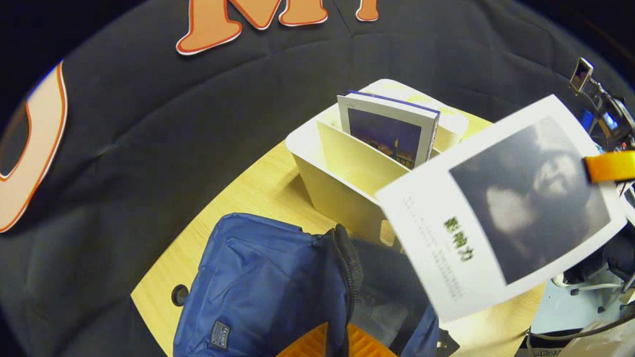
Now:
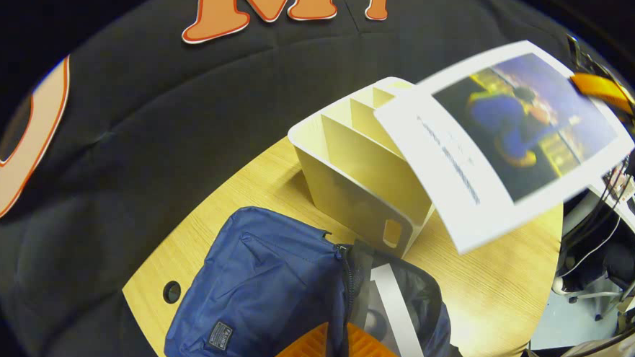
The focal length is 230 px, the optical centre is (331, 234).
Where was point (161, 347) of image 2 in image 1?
[170, 349]
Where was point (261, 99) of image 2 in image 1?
[258, 106]
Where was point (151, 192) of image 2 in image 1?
[156, 200]
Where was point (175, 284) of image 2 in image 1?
[182, 287]
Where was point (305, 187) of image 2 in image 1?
[304, 191]
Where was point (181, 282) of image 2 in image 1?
[188, 285]
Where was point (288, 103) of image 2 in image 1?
[284, 108]
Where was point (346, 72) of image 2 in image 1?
[340, 75]
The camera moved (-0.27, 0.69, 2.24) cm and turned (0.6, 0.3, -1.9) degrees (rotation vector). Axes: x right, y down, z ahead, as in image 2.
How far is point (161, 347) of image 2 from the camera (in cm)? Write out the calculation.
Same point in image 1: (170, 349)
Lens distortion: too large to triangulate
Estimated depth: about 36.3 cm
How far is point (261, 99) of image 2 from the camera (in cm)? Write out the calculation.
Same point in image 1: (258, 106)
Lens distortion: too large to triangulate
Estimated depth: about 42.0 cm
